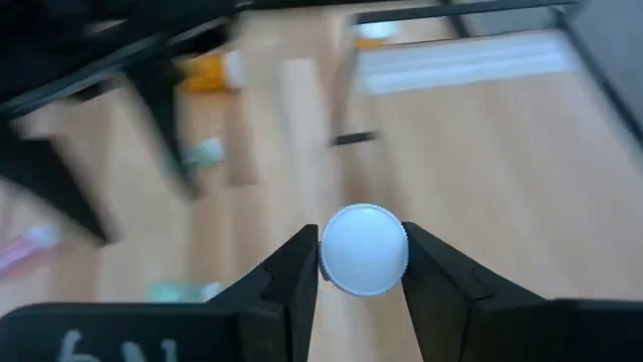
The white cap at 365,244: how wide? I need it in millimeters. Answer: ~24 millimetres
